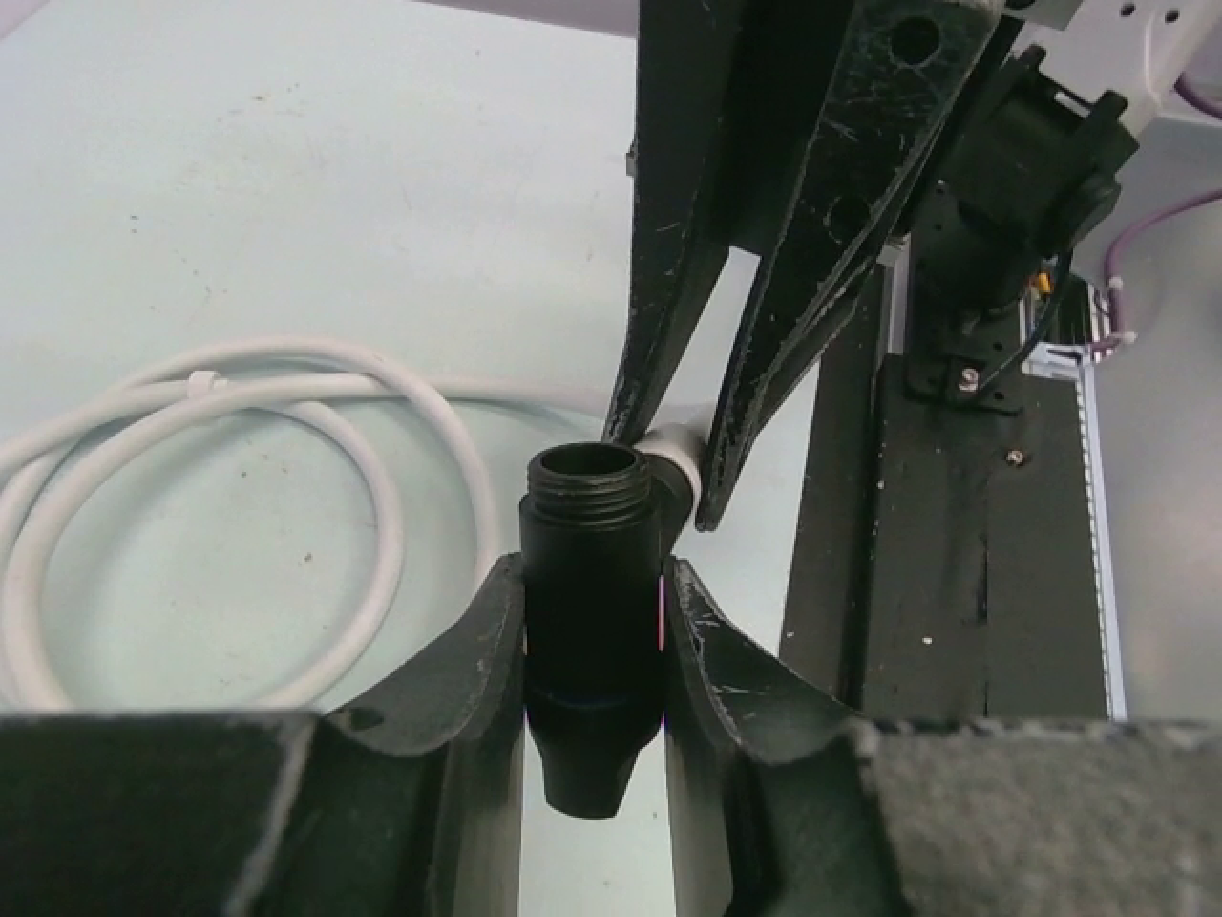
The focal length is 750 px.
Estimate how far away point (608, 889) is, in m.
0.317
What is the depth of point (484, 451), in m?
0.427
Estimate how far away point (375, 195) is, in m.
0.535
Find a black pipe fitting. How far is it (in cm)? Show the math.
Pixel: (604, 514)
Endpoints: (562, 810), (614, 445)
Size in the image = √((614 − 562)² + (810 − 445)²) = 369 px
Physical size ≈ 6.5 cm
Distance = focal length × physical size / size in the image = 750 × 6.5 / 369 = 13.2 cm
